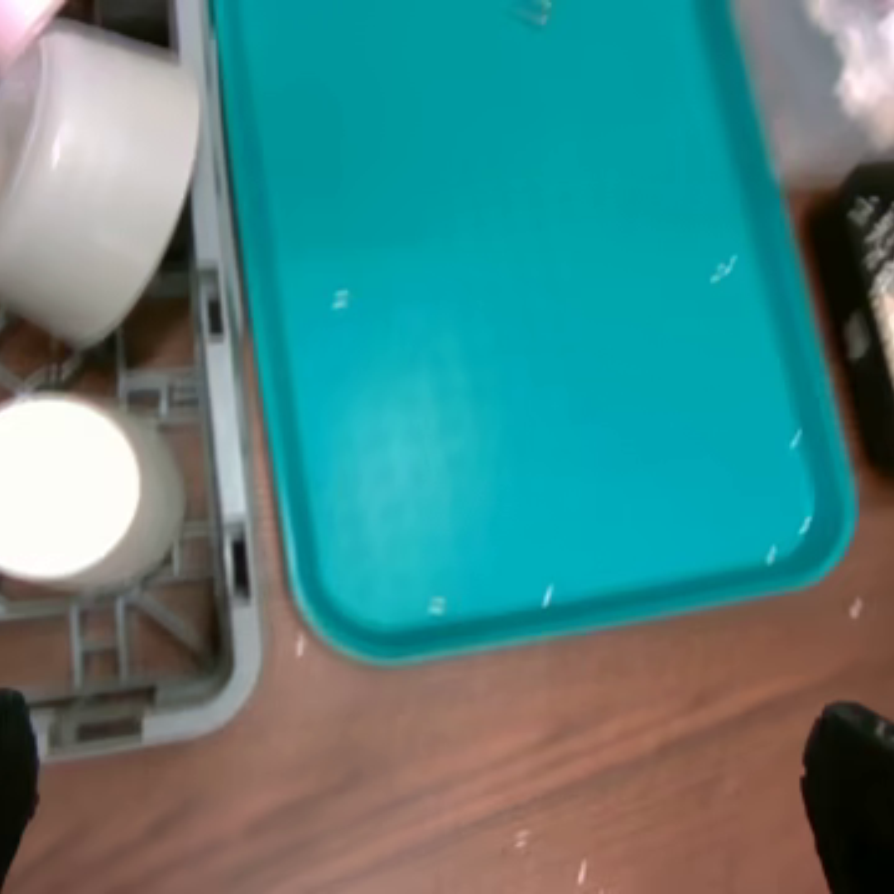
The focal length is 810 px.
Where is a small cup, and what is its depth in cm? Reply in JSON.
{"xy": [73, 490], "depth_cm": 25.6}
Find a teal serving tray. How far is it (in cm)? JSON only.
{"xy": [497, 324], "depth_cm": 42.6}
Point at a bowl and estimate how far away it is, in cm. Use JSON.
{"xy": [75, 212], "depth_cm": 26.8}
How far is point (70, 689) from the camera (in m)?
0.34
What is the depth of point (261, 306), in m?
0.39
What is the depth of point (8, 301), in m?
0.29
